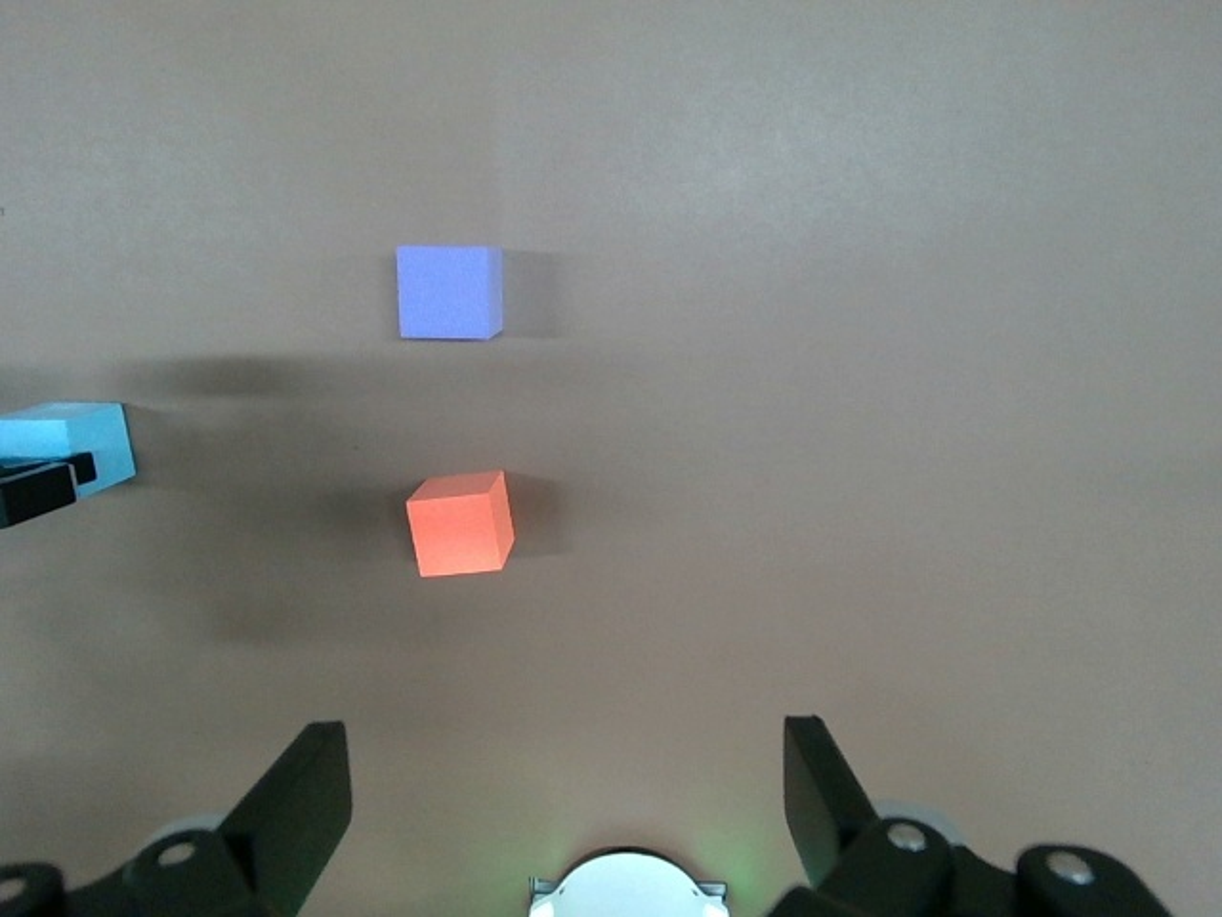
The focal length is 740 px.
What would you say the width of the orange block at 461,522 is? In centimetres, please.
approx. 7.7 centimetres

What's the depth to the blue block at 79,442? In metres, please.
approx. 0.544 metres

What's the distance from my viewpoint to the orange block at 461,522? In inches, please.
approx. 21.7 inches

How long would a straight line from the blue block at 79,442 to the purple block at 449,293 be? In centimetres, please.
approx. 30.6 centimetres

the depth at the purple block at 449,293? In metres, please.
approx. 0.504 metres

